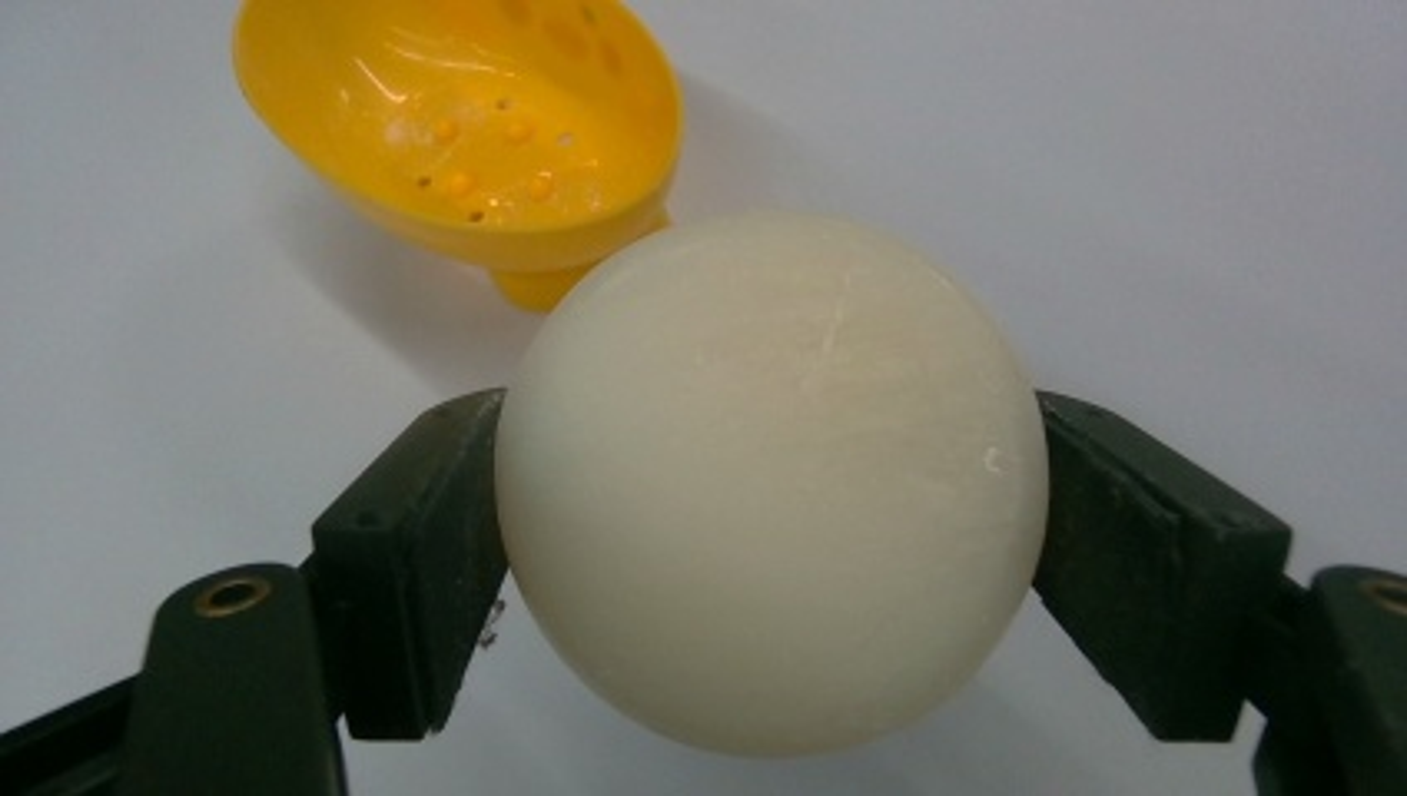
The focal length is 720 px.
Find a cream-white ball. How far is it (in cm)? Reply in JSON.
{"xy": [774, 439], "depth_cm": 7.8}
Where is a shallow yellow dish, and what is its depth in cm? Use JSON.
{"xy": [482, 114], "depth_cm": 19.5}
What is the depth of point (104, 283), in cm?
21.9
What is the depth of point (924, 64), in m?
0.219
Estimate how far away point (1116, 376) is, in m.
0.170
